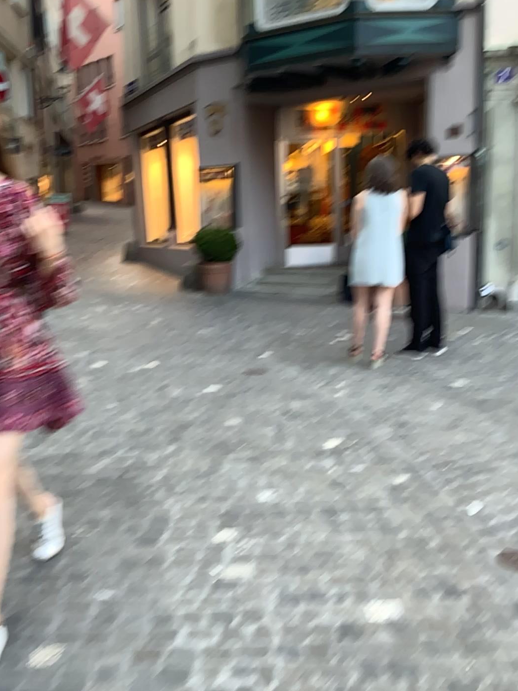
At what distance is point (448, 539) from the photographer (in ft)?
10.2

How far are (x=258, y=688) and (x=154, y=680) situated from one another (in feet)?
0.97

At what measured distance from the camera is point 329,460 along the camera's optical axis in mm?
4096

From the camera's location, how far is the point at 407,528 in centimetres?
324

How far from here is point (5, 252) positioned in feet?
8.20

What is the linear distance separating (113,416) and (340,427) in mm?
1377

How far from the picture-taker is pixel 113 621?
254 centimetres

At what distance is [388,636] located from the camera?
2439 mm

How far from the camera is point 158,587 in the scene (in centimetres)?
276

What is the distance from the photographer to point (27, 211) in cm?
248

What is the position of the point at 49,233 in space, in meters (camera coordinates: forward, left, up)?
(2.49, 0.66, 0.35)

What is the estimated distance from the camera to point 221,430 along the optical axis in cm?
459

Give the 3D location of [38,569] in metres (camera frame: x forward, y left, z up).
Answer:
(2.91, 0.81, -0.82)

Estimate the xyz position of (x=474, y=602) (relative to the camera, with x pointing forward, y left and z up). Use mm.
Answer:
(2626, -701, -837)
